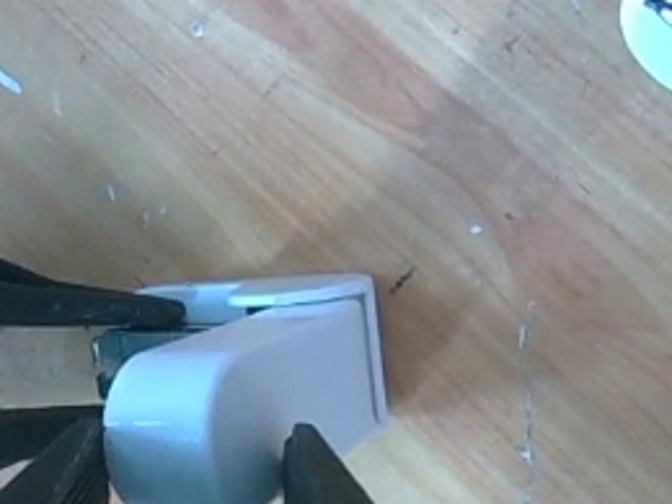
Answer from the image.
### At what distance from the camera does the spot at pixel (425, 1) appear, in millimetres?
193 mm.

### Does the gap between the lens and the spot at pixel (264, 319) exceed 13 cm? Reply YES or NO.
YES.

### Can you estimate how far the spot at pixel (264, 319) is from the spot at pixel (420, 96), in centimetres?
5 cm.

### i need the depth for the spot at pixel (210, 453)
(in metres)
0.14 m.

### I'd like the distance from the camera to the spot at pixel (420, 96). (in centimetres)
20 cm.

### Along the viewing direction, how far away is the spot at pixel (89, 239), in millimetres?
239 mm.

